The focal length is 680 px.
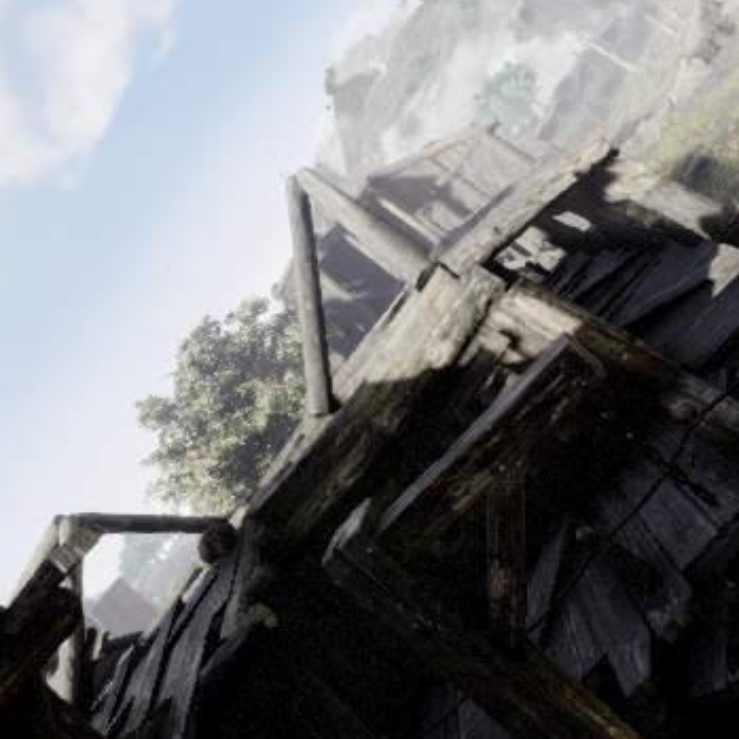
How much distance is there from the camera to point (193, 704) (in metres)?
7.52

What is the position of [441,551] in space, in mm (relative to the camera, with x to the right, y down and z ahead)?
(847, 2309, 9850)

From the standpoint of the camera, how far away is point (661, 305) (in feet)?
36.0

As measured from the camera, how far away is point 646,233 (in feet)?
42.9

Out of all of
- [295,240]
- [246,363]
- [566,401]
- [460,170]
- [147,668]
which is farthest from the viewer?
[460,170]

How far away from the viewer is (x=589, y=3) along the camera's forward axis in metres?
71.6

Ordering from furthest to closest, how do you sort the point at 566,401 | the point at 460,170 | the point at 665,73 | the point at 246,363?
the point at 665,73
the point at 460,170
the point at 246,363
the point at 566,401

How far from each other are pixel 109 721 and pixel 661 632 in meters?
7.22

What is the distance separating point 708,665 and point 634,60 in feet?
193

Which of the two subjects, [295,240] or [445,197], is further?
[445,197]

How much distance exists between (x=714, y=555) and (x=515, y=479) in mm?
4663

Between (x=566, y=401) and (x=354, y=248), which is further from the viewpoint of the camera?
(x=354, y=248)

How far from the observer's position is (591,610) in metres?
7.81

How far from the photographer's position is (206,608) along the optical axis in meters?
9.09

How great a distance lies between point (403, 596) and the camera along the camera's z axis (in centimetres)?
335

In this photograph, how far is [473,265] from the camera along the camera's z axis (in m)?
9.01

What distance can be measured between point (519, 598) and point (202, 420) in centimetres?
2609

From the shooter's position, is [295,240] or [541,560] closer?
[541,560]

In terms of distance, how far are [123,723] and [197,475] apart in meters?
16.1

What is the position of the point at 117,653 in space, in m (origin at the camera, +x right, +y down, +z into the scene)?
(-7.14, 7.73, 19.46)

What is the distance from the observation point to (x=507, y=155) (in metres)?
31.4

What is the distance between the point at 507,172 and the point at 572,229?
51.1 feet

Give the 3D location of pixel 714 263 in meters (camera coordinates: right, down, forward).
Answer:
(4.79, -1.63, 10.49)
